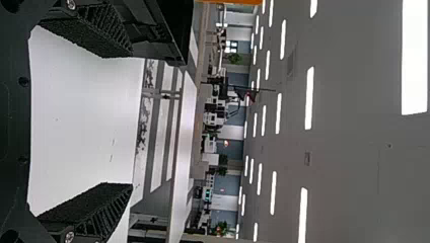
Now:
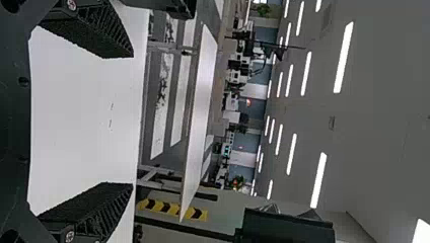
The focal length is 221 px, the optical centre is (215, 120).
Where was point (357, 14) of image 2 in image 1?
[317, 61]
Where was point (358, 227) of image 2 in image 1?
out of view
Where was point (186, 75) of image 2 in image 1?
[165, 119]
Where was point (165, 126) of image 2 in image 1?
[145, 170]
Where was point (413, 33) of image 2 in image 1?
[362, 76]
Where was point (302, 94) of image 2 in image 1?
[277, 132]
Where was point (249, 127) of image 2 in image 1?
[229, 168]
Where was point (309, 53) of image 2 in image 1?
[279, 94]
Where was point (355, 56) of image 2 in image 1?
[319, 95]
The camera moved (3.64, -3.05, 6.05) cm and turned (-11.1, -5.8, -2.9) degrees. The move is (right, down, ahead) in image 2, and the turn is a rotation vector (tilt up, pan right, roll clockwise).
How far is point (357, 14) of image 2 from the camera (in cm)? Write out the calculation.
In image 1: (317, 61)
Lens distortion: small
Without the rotation = (317, 61) rotated by (11.1, 5.8, 2.9) degrees = (359, 14)
Disparity in x = 359 − 357 = 2 px, too small to triangulate
Depth by eye ≈ 377.5 cm
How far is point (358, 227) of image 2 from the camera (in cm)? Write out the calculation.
In image 1: out of view, so can't triangulate
Depth by eye ≈ 268.1 cm
